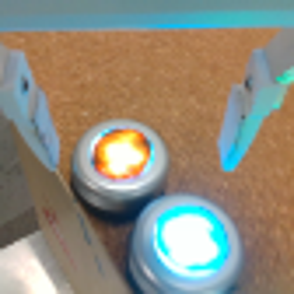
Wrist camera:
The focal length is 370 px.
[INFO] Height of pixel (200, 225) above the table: 4.4 centimeters
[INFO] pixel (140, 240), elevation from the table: 3.9 centimeters
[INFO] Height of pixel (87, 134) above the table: 3.8 centimeters
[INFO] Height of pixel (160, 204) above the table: 3.9 centimeters
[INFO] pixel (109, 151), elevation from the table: 4.6 centimeters
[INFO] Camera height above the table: 23.9 centimeters
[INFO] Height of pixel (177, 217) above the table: 4.3 centimeters
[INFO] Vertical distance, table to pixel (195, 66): 0.0 centimeters
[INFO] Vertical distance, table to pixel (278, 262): 0.0 centimeters
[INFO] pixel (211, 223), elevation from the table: 4.3 centimeters
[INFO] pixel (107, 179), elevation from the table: 3.8 centimeters
